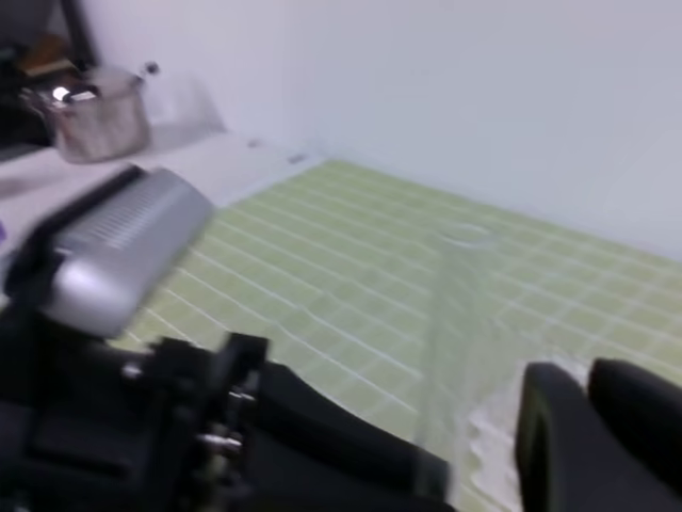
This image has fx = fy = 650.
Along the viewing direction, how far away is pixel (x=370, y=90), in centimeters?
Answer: 100.1cm
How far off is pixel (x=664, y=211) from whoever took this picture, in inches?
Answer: 29.2in
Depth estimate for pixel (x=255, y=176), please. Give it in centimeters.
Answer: 111.8cm
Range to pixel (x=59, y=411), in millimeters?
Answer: 214mm
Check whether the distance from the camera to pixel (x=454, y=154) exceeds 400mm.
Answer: yes
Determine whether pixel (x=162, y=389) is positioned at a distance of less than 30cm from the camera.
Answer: yes
